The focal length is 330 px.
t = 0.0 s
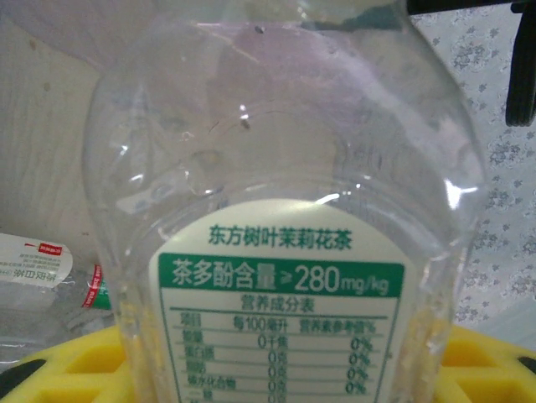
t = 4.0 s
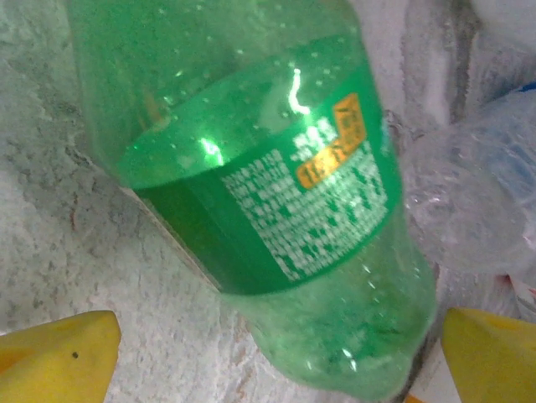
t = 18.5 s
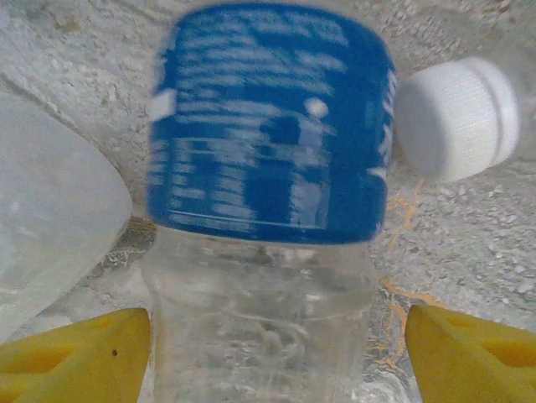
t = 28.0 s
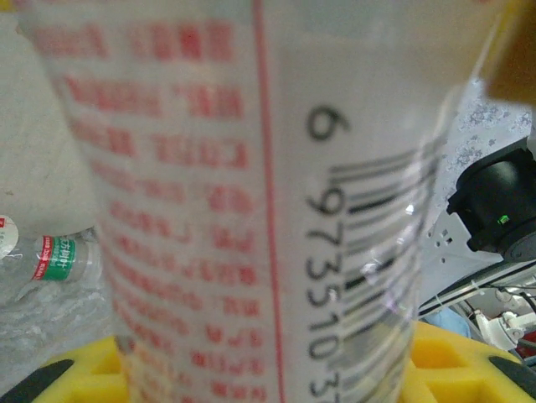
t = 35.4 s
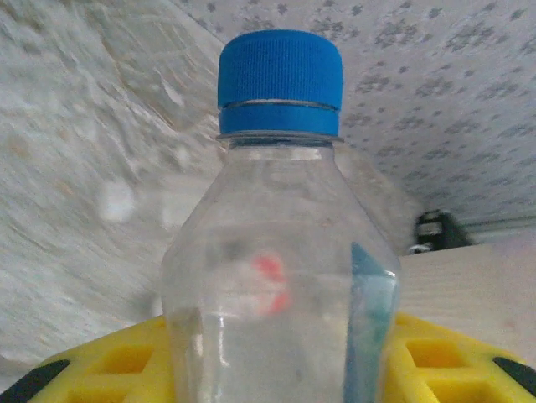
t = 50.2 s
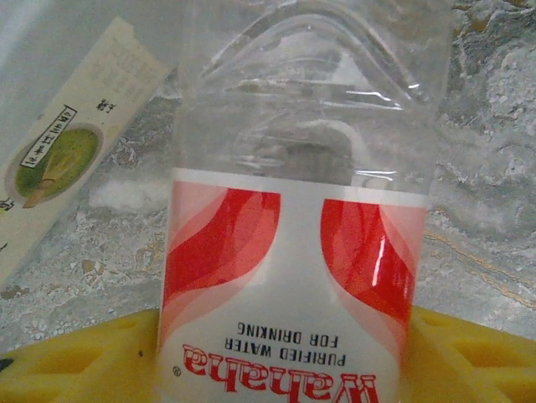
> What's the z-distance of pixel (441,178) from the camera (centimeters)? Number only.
11.9
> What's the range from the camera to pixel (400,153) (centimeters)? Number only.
11.9
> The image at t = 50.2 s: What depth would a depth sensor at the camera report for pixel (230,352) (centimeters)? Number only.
6.5
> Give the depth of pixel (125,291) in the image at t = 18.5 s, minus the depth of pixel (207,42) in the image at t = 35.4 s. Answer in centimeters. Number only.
-27.4
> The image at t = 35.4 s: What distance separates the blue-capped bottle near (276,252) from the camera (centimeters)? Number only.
5.8
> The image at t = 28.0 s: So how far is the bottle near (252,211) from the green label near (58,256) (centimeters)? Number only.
32.1
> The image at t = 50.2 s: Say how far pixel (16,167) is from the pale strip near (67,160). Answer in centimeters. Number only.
1.2
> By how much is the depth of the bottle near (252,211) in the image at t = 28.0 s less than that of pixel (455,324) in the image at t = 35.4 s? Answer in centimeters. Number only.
30.2
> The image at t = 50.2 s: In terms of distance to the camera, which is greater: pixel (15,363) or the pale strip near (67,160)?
pale strip near (67,160)
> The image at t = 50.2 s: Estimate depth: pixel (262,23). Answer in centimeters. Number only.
11.9
